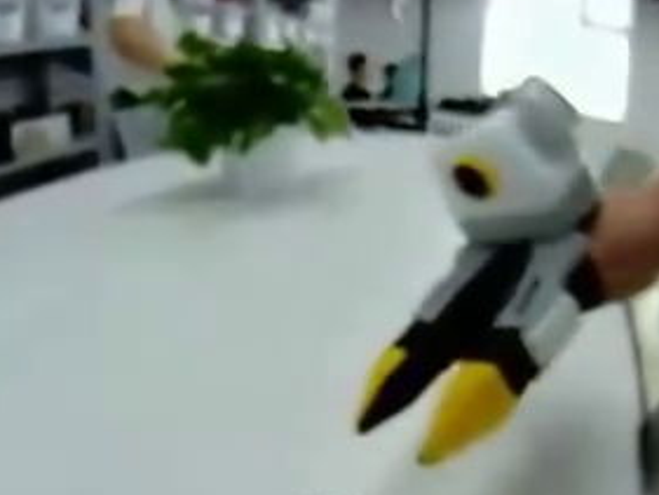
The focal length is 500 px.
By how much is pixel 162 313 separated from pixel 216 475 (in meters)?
0.228

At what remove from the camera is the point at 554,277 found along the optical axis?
217mm

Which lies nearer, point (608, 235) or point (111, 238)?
point (608, 235)

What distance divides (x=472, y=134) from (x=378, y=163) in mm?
1025

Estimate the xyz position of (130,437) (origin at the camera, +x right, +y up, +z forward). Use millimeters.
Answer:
(-131, -120, 289)

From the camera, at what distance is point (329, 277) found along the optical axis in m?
0.544

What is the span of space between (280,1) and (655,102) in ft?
12.010

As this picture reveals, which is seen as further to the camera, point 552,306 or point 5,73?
point 5,73

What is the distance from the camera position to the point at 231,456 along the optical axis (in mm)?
278

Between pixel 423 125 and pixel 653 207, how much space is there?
2.013 m

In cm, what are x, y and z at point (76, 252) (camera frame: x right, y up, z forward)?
(-34.4, 0.6, 62.2)

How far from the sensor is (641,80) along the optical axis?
13.594 ft

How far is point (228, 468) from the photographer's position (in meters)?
0.270

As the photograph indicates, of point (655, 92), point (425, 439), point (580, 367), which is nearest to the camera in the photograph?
point (425, 439)

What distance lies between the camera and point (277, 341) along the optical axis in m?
0.413

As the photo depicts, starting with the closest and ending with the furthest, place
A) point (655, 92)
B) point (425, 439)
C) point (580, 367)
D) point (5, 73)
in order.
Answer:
1. point (425, 439)
2. point (580, 367)
3. point (5, 73)
4. point (655, 92)

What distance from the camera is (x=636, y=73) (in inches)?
163.25

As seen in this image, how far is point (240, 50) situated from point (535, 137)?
683 mm

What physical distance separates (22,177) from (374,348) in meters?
2.639

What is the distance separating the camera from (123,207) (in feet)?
2.730

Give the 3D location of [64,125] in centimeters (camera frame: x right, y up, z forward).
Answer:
(-137.1, 70.9, 233.7)

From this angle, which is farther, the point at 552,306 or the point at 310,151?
the point at 310,151

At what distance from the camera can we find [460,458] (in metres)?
0.283
